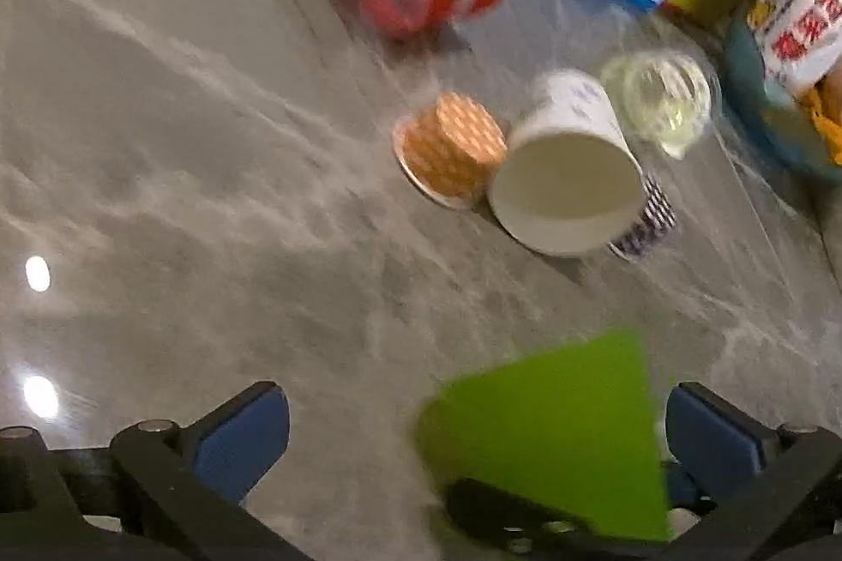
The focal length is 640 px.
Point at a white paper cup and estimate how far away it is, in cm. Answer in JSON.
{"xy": [564, 190], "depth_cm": 28.8}
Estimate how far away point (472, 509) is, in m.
0.181
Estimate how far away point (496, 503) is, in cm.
17.6
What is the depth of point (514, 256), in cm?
30.0
